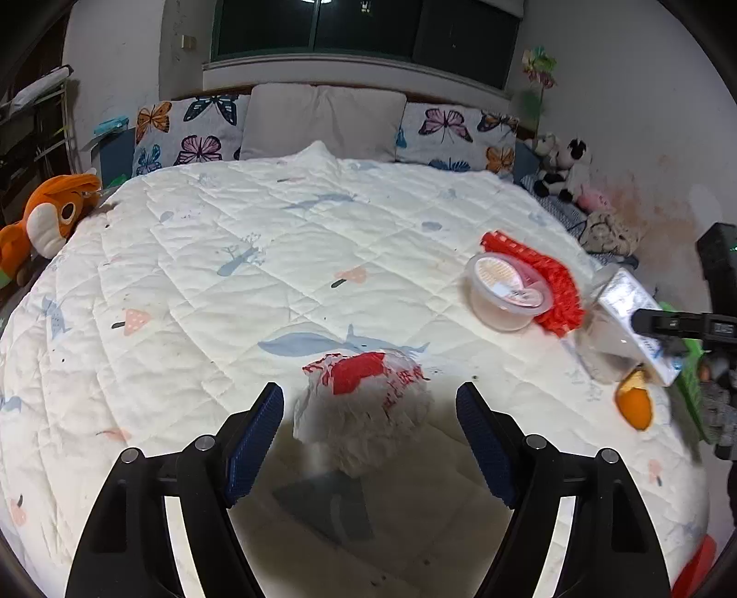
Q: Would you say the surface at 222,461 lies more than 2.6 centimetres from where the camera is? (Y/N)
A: Y.
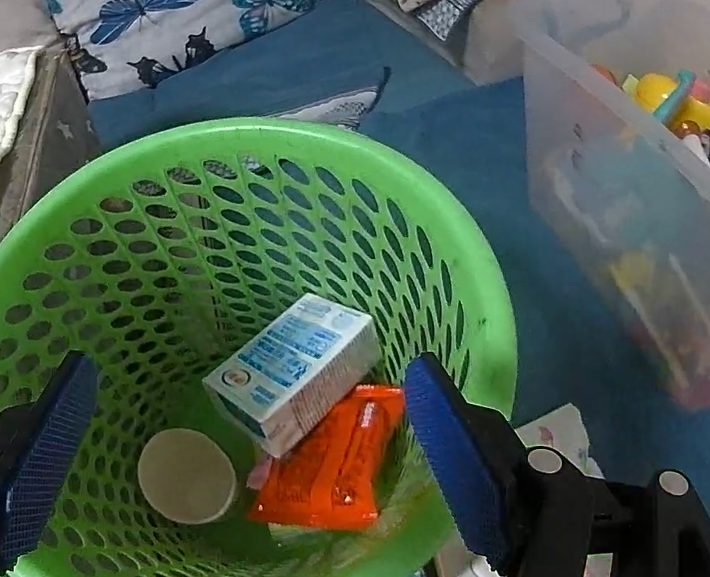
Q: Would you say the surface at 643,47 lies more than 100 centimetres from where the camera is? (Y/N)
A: N.
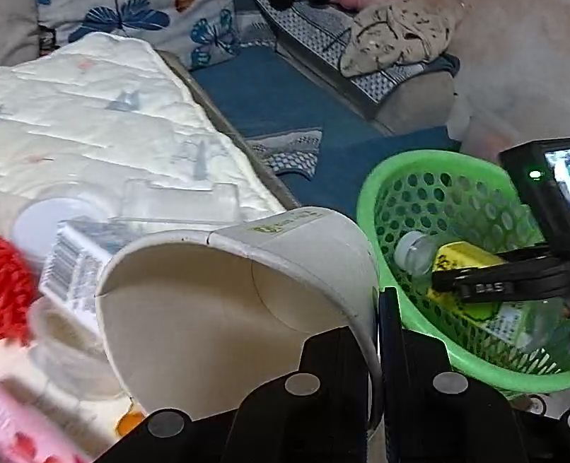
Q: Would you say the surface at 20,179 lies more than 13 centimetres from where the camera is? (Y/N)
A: Y.
